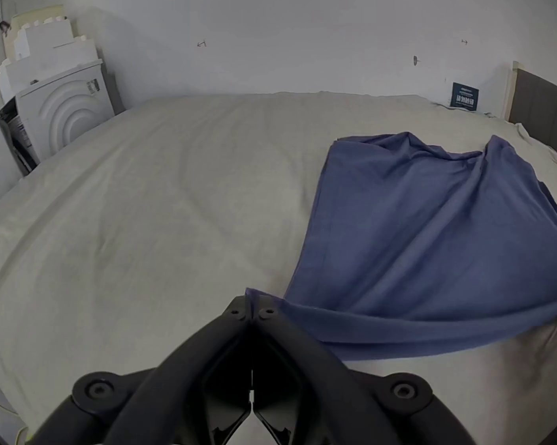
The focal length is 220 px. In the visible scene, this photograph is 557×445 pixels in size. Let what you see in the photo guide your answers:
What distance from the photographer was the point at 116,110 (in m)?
1.00

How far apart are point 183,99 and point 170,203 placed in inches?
31.49

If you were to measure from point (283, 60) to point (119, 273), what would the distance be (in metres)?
0.99

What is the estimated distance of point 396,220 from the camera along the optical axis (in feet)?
0.83

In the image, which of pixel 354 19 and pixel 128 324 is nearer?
pixel 128 324

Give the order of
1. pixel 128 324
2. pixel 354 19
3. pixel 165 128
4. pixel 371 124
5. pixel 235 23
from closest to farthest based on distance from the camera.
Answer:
1. pixel 128 324
2. pixel 371 124
3. pixel 165 128
4. pixel 354 19
5. pixel 235 23

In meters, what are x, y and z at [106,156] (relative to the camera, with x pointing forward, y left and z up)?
(0.445, 0.444, 0.163)

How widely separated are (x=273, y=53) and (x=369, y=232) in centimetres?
92.3

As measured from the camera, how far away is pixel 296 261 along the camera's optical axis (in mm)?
236

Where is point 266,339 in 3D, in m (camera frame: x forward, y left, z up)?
(0.079, 0.004, -0.045)

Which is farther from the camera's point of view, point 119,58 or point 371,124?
point 119,58

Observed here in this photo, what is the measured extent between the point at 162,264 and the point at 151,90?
120.2 cm

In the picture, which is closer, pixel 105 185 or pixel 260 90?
pixel 105 185

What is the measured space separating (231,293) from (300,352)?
0.15 meters

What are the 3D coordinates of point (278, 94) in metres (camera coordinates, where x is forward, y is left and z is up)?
(0.770, -0.009, 0.491)

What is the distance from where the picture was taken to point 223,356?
6.8 cm

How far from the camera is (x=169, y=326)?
7.21 inches

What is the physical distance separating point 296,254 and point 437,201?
21.6 centimetres

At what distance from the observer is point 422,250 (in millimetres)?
218

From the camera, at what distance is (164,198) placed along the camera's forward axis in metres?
0.32

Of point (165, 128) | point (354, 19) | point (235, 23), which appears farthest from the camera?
point (235, 23)

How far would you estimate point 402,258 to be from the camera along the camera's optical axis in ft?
0.70

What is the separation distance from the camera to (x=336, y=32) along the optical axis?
683 mm
